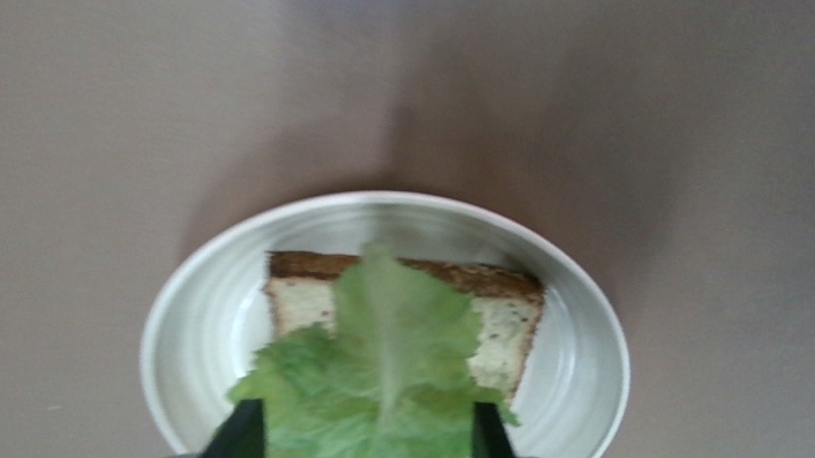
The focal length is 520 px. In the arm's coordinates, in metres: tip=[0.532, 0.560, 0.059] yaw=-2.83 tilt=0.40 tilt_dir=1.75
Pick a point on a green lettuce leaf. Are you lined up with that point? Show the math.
Green lettuce leaf: at (368, 402)
Spot straight below the gripper: (371, 426)
Gap right in the image: about 0.000 m
Gap up in the image: about 0.016 m
Image right, in the arm's axes = (cos(yaw), sin(yaw)) = (cos(-2.83), sin(-2.83)) = (-0.952, -0.307)
Image up, in the arm's axes = (-sin(yaw), cos(yaw)) = (0.307, -0.952)
Move = gap right * image right + gap up * image up = 0.000 * (-0.952, -0.307) + 0.016 * (0.307, -0.952) = (0.005, -0.015) m
Target = tip + move = (0.532, 0.560) + (0.005, -0.015) = (0.537, 0.545) m
Length of the move = sqrt(0.005^2 + (-0.015)^2) = 0.016 m
Lined up (within 0.02 m)? 0.016 < 0.02, so yes
